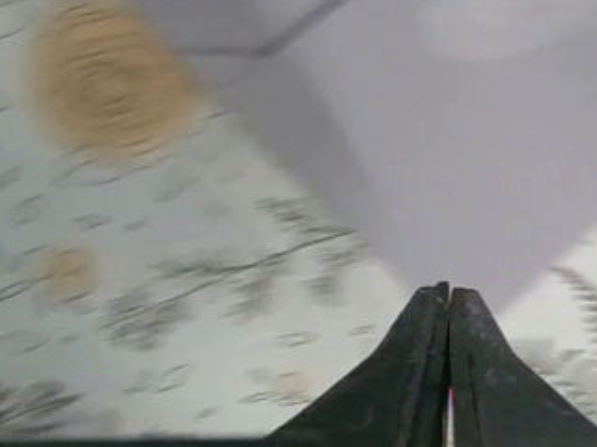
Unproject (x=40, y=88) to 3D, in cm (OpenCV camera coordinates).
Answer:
(-6.0, -3.3, 20.7)

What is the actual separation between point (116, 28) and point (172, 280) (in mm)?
65

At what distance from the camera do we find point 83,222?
8.54 inches

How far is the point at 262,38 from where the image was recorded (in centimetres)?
20.0

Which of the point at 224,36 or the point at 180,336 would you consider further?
the point at 180,336

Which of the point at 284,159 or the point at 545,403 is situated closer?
the point at 545,403

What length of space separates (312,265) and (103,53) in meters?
0.073

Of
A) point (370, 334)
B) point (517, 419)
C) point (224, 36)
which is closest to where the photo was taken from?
point (517, 419)

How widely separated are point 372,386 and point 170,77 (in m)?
0.128

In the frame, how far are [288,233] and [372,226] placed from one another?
0.87 inches

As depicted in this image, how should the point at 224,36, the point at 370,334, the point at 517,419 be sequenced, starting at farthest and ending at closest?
the point at 370,334 > the point at 224,36 > the point at 517,419

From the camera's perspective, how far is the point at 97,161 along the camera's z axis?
0.212m

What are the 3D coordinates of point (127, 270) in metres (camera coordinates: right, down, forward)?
(-0.043, 0.012, 0.220)

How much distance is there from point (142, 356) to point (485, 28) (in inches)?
4.95

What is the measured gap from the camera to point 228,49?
0.202 meters

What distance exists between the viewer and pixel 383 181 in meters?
0.210

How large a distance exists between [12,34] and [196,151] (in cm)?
4.9

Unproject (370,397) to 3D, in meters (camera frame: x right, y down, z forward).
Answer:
(0.008, 0.020, 0.092)

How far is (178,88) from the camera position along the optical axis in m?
0.205

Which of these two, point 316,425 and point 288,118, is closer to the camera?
point 316,425

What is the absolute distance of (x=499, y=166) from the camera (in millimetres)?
207

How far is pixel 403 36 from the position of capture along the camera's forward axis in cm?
19.8

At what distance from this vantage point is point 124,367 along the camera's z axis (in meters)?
0.229
